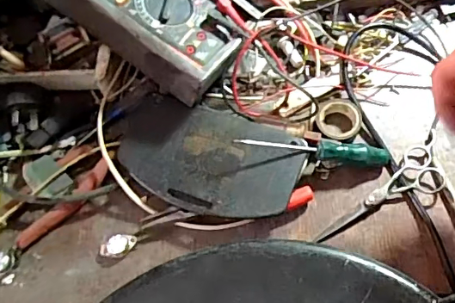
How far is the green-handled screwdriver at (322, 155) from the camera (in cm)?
43.5
